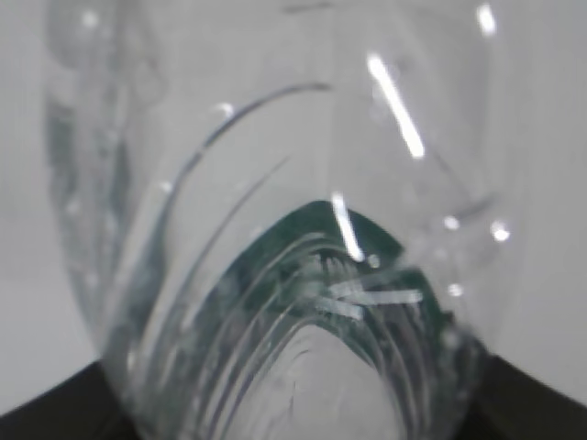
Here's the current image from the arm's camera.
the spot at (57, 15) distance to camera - 26.9 cm
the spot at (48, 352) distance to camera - 34.7 cm
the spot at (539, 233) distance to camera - 30.2 cm
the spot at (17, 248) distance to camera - 29.4 cm
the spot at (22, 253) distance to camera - 29.8 cm
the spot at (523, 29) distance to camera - 31.5 cm
